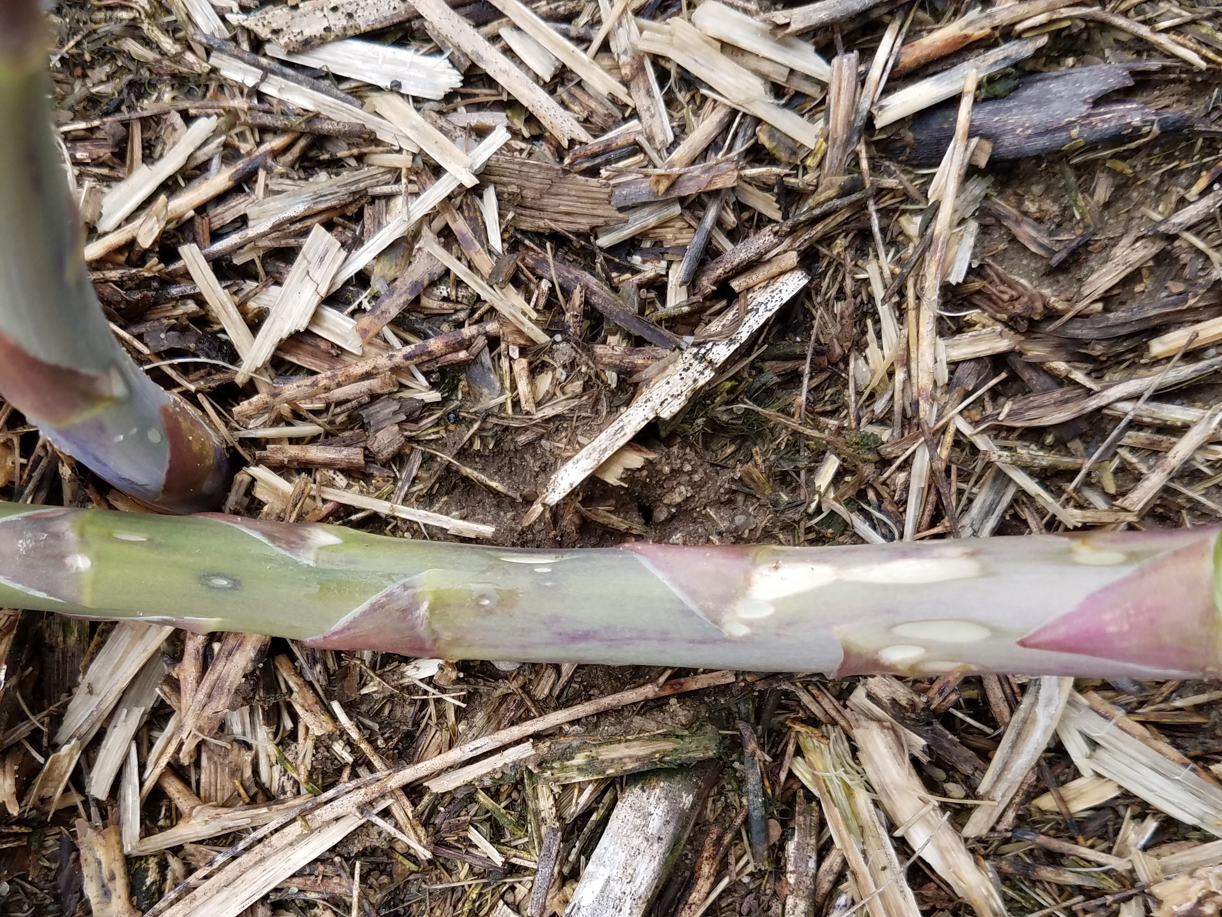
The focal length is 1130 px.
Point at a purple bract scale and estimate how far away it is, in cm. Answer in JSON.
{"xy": [1148, 616], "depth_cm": 12.1}
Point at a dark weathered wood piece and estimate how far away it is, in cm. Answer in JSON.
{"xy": [1044, 113], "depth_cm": 16.3}
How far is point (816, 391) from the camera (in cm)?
17.2
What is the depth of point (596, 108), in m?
0.172
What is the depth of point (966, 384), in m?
0.168
